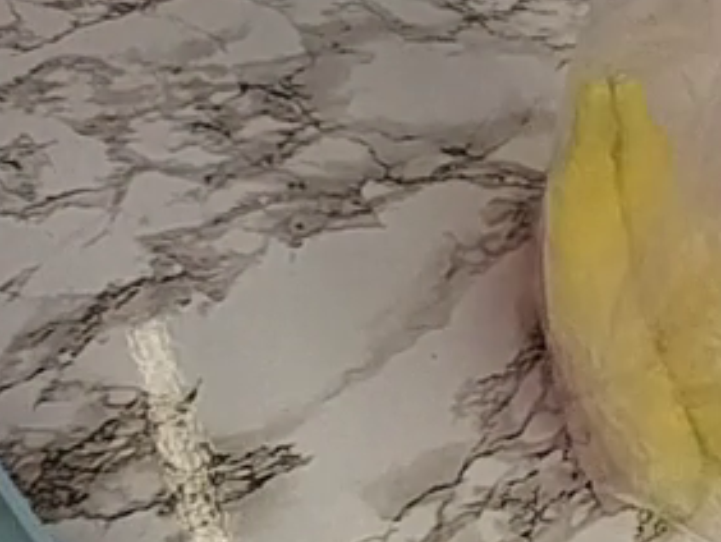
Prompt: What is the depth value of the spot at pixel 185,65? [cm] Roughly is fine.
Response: 43cm

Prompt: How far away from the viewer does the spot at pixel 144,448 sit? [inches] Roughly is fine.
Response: 14in

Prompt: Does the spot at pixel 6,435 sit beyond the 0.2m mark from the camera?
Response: yes

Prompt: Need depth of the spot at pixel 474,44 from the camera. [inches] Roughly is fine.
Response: 19in

